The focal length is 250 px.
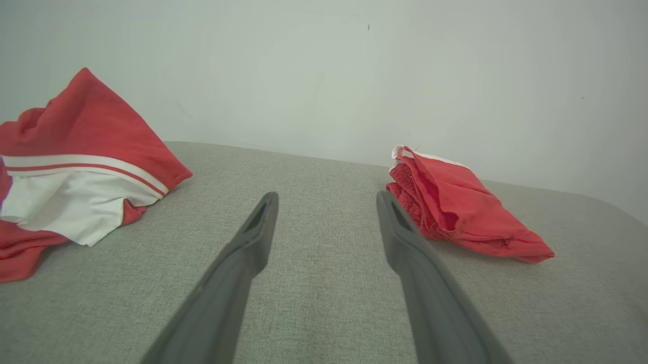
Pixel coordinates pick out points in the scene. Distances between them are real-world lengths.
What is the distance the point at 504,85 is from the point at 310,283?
2.149 feet

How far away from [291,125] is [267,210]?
0.537 meters

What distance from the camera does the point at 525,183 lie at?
2.246ft

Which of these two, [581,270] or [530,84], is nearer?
[581,270]

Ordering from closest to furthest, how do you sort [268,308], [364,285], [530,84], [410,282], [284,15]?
[410,282] < [268,308] < [364,285] < [284,15] < [530,84]

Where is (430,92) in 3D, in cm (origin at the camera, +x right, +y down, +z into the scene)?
(25.0, -23.8, 57.0)

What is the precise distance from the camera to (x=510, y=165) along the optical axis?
66.1 cm

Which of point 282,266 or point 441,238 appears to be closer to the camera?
point 282,266

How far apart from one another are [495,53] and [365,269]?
601 mm

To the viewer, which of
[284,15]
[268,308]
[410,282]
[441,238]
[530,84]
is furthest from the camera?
[530,84]

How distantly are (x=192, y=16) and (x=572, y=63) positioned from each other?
86.8 cm

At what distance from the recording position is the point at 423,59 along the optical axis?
538 mm

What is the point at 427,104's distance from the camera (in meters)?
0.583

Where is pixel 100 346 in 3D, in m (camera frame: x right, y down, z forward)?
(-0.156, 0.107, 0.159)

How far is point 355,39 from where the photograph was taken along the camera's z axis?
51.8 cm

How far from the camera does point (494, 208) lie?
0.295m

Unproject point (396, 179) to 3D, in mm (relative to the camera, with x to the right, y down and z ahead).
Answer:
(97, -18, 327)

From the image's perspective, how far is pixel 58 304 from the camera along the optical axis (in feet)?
0.576

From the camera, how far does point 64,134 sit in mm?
226

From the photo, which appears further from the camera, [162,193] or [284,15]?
[284,15]

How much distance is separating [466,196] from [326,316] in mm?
208

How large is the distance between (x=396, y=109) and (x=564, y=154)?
50.3 centimetres

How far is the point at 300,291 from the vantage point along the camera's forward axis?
21.1cm
